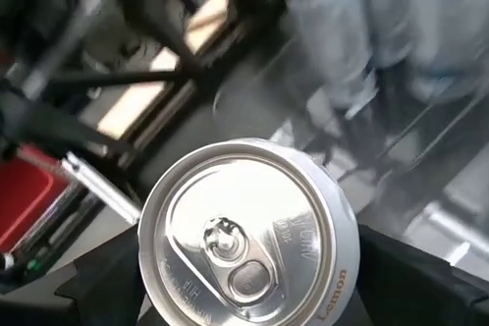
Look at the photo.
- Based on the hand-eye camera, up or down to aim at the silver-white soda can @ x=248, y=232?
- Up.
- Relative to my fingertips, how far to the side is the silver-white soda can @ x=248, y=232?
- Left 0.3 centimeters.
